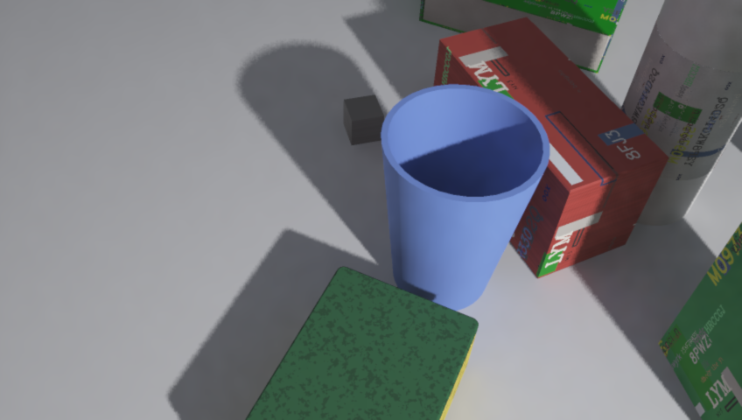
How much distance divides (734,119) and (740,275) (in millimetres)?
102

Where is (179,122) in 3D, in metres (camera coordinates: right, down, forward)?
(-0.126, -0.057, 0.463)

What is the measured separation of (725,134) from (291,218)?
9.48 inches

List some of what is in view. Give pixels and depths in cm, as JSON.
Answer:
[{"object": "box", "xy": [582, 136], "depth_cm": 36.1}]

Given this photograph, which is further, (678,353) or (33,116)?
(33,116)

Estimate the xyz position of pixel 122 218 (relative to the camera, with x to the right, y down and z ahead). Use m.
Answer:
(-0.144, 0.005, 0.409)

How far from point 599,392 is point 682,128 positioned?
0.465 feet

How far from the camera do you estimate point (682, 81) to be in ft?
1.135

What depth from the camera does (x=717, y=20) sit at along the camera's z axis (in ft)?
1.044

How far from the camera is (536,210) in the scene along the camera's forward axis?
14.53 inches

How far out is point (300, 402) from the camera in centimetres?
29.7

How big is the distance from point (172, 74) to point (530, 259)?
27.9 centimetres

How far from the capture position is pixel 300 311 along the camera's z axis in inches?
14.67

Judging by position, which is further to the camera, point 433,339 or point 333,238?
point 333,238

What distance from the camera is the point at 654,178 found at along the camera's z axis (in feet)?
1.192

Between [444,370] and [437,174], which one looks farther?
[437,174]

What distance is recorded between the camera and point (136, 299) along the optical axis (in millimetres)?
374

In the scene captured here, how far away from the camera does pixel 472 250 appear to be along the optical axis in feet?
1.062
